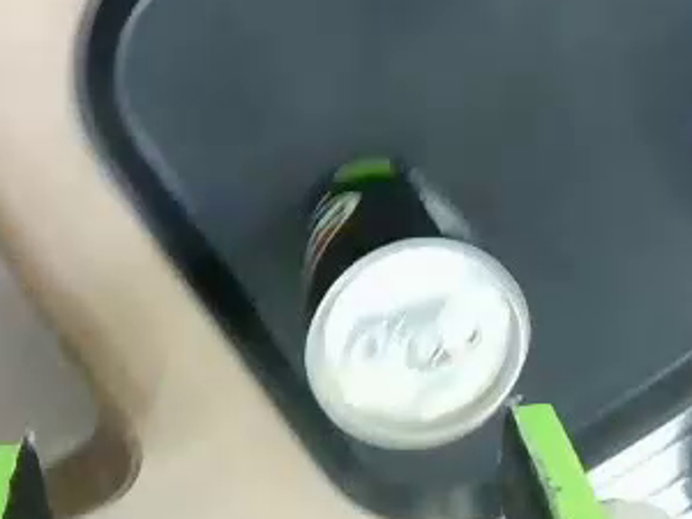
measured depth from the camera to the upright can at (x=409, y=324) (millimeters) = 199
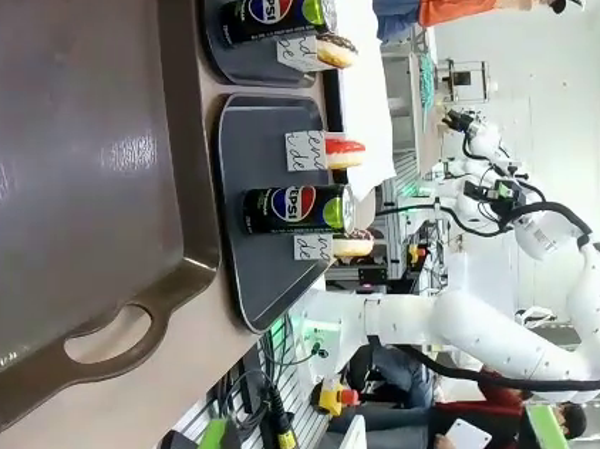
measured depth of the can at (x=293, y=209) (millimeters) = 521
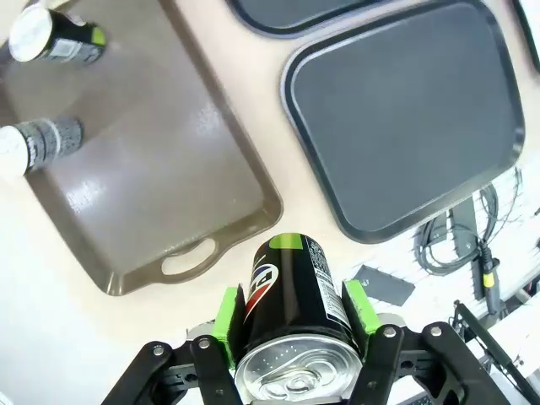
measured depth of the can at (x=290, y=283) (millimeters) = 139
